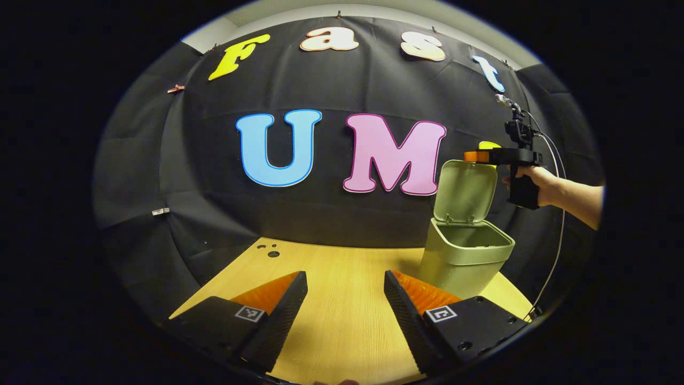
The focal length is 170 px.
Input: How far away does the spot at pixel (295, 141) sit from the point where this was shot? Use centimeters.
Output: 52.6 centimetres
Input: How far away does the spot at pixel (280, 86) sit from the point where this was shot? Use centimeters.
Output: 45.5 centimetres
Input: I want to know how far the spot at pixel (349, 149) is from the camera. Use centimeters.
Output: 53.3 centimetres
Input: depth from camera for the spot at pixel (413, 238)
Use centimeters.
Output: 65.0 centimetres
